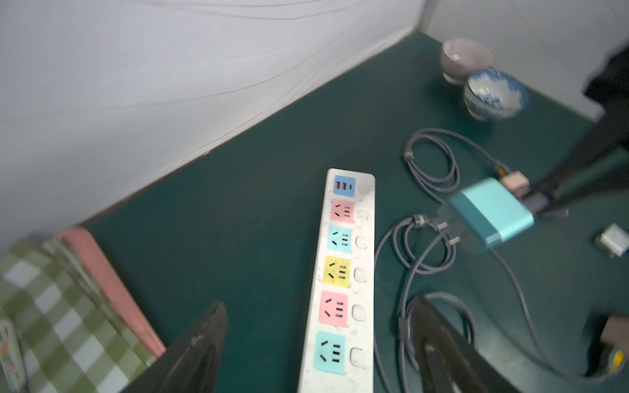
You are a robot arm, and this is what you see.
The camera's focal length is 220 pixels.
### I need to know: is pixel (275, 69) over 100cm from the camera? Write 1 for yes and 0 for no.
0

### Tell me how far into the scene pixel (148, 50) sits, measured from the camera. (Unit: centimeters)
28.3

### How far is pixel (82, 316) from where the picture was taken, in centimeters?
27.4

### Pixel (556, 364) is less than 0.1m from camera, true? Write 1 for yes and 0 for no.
0

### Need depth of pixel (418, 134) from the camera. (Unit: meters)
0.453

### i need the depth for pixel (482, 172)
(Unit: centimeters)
41.3

